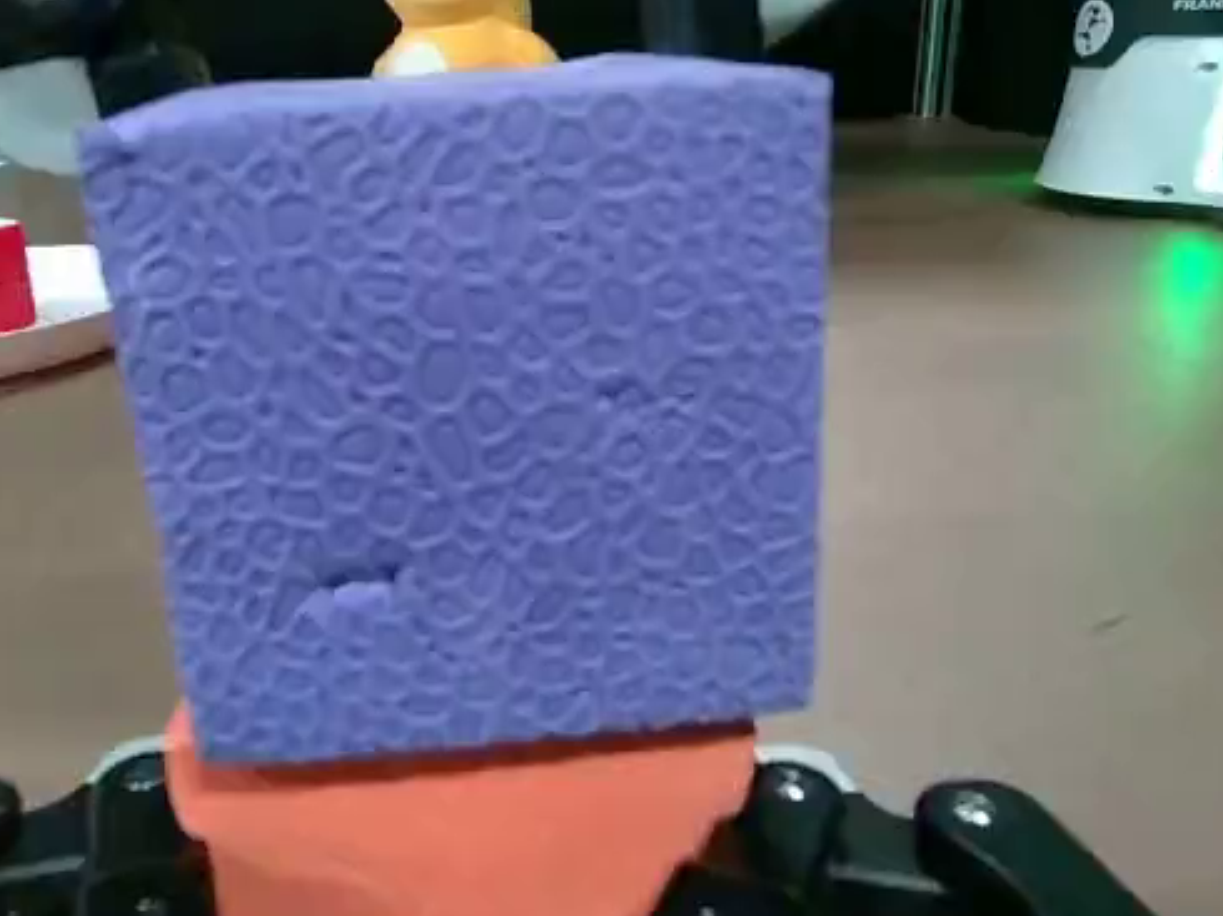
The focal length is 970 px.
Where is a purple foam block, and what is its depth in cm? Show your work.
Pixel: (470, 340)
Opposite edges: (137, 434), (819, 381)
Size in the image = sqrt((819 - 137)**2 + (434 - 381)**2) = 684 px
Physical size ~ 5.9 cm
Distance = focal length * physical size / size in the image = 970 * 5.9 / 684 = 8.4 cm
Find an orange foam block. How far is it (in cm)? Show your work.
Pixel: (525, 849)
Opposite edges: (188, 829), (704, 843)
Size in the image = sqrt((704 - 188)**2 + (843 - 829)**2) = 516 px
Physical size ~ 5.1 cm
Distance = focal length * physical size / size in the image = 970 * 5.1 / 516 = 9.6 cm
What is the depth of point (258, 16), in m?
1.192
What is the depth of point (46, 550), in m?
0.260
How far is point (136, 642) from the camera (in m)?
0.219
